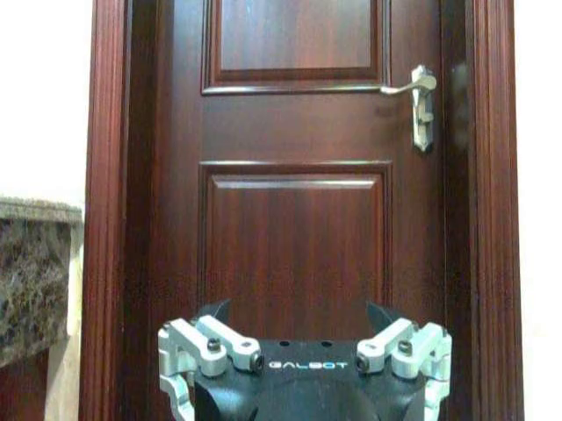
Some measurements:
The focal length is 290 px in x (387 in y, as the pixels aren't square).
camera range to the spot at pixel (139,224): 61.1 cm.
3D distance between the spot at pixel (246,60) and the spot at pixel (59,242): 47.3 cm.
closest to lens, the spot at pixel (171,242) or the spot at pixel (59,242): The spot at pixel (59,242).
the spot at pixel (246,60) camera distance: 66.4 cm.
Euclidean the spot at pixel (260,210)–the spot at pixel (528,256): 52.0 cm.
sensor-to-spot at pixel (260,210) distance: 64.4 cm.
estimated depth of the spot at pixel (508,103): 50.5 cm.
